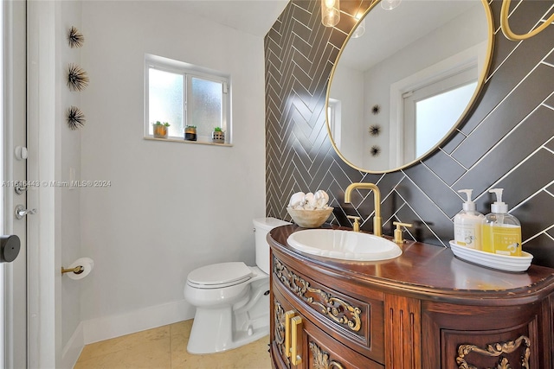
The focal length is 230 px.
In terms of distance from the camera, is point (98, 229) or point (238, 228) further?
point (238, 228)

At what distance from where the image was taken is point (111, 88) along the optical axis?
5.31ft

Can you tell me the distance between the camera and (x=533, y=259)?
2.09 ft

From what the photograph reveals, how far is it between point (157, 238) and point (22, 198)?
835 mm

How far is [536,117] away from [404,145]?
1.25 feet

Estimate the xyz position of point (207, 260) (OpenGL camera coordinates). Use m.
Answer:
(-0.58, -0.64, -1.90)

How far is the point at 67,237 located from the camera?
1.30 metres

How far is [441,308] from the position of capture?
0.47 metres

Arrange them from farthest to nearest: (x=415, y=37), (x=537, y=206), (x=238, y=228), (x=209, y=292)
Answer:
(x=238, y=228) → (x=209, y=292) → (x=415, y=37) → (x=537, y=206)

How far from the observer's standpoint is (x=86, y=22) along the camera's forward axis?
5.07 feet

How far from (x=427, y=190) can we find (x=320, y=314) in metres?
0.62

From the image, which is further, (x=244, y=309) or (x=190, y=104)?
(x=190, y=104)

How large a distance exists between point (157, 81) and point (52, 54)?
2.63 feet

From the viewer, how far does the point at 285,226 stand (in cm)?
122

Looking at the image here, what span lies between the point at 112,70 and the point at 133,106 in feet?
0.89

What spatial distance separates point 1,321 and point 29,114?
0.88 m

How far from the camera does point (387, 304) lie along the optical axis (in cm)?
52

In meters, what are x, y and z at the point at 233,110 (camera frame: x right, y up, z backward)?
(-0.39, 0.66, -2.01)

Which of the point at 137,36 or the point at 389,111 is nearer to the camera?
the point at 389,111

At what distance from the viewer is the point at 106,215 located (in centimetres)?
160

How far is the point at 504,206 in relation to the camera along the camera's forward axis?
61 cm

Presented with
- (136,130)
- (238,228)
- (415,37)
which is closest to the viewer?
(415,37)

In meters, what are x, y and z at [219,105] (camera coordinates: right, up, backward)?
(-0.53, 0.72, -2.09)
